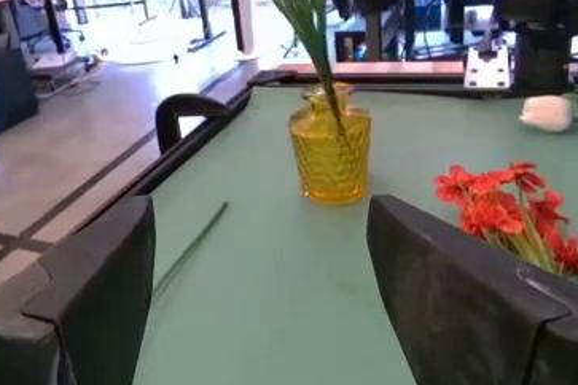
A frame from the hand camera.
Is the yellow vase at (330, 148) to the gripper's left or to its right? right
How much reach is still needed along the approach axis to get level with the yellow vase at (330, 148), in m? 0.322
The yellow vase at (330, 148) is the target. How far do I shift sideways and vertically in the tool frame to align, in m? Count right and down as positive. 0.090, 0.112
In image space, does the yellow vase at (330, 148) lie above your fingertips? yes
